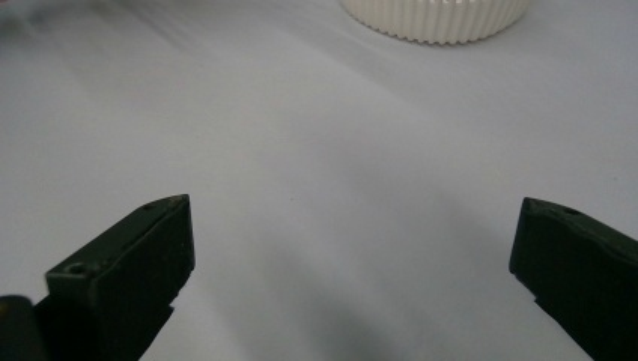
The real-world distance between the spot at pixel column 310, row 277 and the spot at pixel column 382, row 149 is approximately 80 mm.
The real-world distance between the spot at pixel column 431, row 158 and the spot at pixel column 298, row 119 is approximately 81 mm.
The real-world distance between the spot at pixel column 306, row 292 and the spot at pixel column 391, row 164 is approximately 80 mm.
The estimated depth of the spot at pixel column 306, row 292 from the camera is 143 mm.
Seen from the camera, the spot at pixel column 382, row 149 lies at a depth of 181 mm.
The spot at pixel column 310, row 277 lies at roughly 146 mm from the camera.
The offset in depth of the spot at pixel column 298, row 119 relative to the spot at pixel column 557, row 253 is 128 mm.
In camera coordinates, the spot at pixel column 391, row 164 has a depth of 175 mm.
